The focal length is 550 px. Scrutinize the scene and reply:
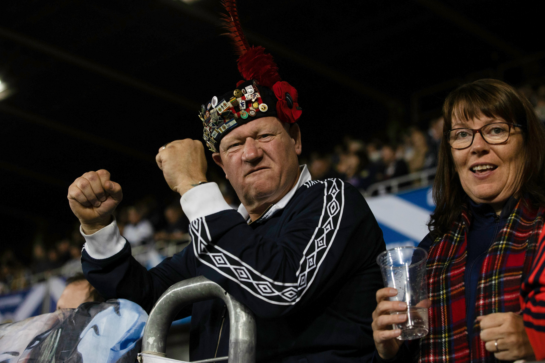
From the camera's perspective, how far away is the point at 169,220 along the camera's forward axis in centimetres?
895

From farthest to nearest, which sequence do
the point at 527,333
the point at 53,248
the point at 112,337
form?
the point at 53,248
the point at 112,337
the point at 527,333

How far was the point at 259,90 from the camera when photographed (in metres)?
1.87

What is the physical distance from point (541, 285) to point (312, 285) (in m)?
0.51

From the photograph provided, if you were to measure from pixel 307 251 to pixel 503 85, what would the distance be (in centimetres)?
71

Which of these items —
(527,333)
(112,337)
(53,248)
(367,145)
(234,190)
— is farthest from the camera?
(53,248)

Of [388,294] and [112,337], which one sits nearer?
[388,294]

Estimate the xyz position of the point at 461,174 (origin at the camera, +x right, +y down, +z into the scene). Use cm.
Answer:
(53, -2, 153)

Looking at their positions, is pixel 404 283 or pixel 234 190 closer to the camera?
pixel 404 283

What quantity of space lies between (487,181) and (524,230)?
0.62 ft

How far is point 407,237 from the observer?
562cm

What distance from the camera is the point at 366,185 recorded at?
7246 millimetres

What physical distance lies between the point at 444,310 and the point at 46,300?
8.50 metres

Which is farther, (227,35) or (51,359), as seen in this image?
(227,35)

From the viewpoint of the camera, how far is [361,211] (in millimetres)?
1534

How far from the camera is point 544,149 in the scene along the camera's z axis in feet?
4.73

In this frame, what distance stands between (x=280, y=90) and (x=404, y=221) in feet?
13.3

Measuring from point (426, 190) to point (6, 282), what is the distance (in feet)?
30.4

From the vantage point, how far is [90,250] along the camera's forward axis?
1.78 m

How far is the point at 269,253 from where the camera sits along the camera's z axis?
1.31m

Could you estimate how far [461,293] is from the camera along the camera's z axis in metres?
1.36

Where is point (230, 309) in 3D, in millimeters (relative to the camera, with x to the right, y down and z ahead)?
(-99, 305, 1303)

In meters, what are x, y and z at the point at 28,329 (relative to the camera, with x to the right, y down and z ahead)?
(-0.75, 0.46, 1.68)
